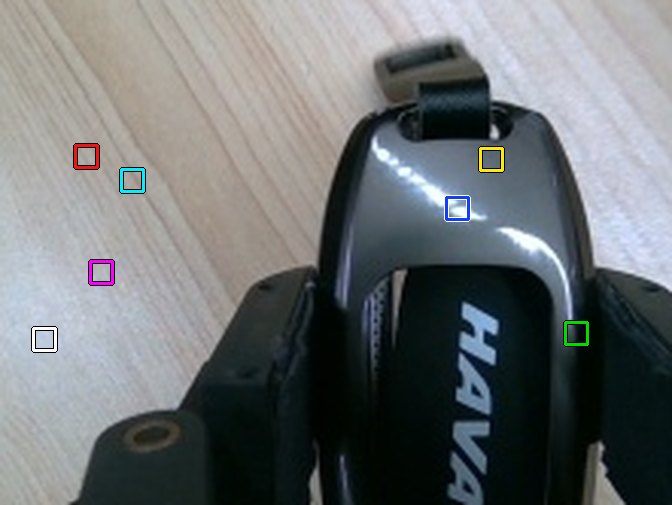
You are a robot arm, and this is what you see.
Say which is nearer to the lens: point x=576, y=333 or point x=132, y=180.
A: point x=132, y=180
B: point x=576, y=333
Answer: B
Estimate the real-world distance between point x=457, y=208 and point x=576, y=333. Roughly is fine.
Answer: 2 centimetres.
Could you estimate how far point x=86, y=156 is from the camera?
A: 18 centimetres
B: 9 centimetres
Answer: A
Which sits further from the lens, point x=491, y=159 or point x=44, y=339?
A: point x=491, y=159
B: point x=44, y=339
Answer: B
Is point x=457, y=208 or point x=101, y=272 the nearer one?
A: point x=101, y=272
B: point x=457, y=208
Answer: B
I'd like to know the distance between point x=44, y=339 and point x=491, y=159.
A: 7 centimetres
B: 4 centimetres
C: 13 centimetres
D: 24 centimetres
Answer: C
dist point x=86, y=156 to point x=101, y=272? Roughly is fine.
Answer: 3 centimetres.
